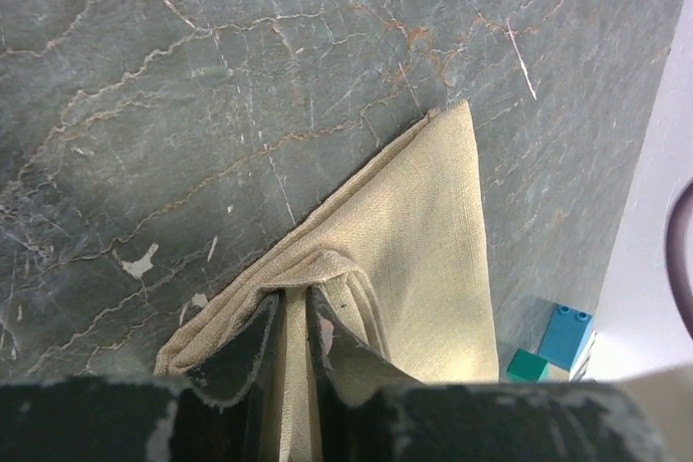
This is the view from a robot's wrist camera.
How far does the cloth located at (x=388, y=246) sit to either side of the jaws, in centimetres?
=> Right 4 cm
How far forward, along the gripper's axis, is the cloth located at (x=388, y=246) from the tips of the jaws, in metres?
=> 0.03 m
